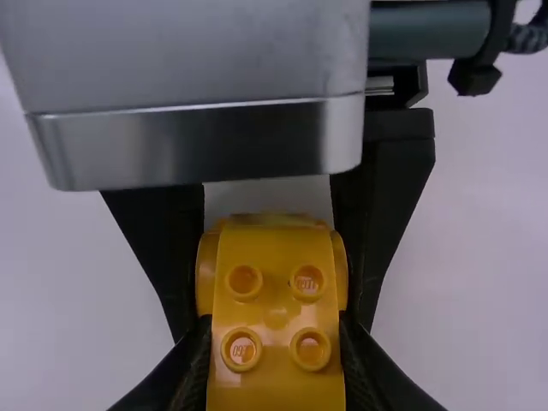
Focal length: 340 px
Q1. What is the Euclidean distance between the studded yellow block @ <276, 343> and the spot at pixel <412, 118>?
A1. ~6.8 cm

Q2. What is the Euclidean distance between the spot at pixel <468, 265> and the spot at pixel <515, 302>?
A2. ~2.3 cm

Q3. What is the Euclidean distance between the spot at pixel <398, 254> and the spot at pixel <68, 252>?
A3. ~15.6 cm

